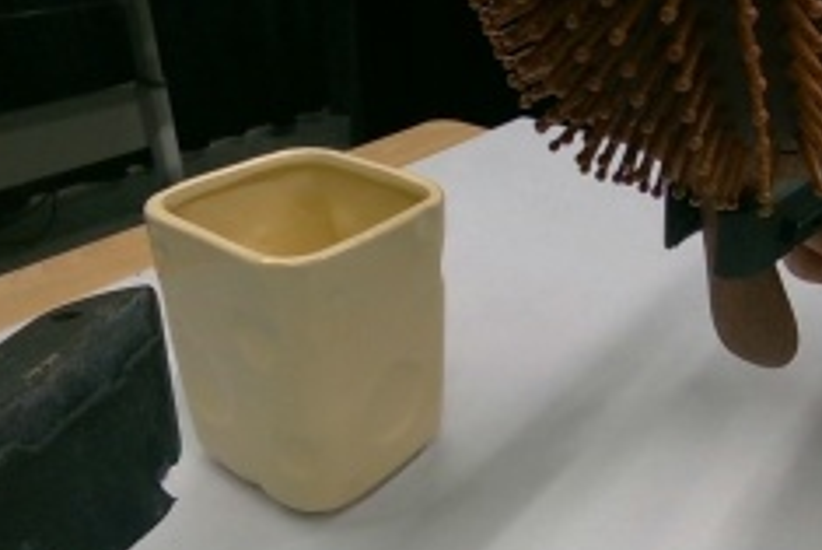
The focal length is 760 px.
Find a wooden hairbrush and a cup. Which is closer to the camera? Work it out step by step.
Wooden hairbrush: at (683, 40), depth ≈ 14.2 cm
Cup: at (348, 310), depth ≈ 24.0 cm
Comparison: 14.2 < 24.0
Answer: wooden hairbrush
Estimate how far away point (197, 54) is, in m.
2.155
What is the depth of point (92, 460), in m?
0.077
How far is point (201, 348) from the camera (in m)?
0.263
